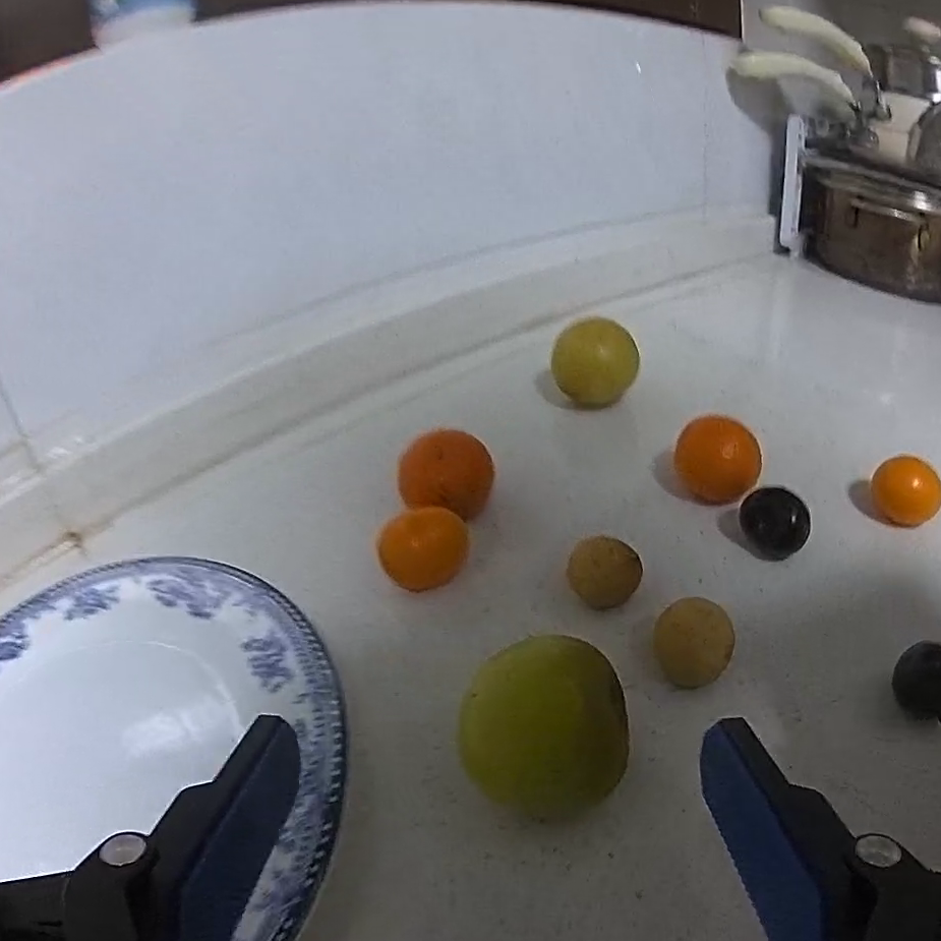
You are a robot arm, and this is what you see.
Does the width of the yellow-green fruit @ (543, 733) exceed 7.7 cm?
Nope.
dist the yellow-green fruit @ (543, 733) to the blue-patterned plate @ (113, 693)? (in centimeters)
17.1
quick check: the yellow-green fruit @ (543, 733) or the small orange @ (718, 454) closer to cam?
yellow-green fruit
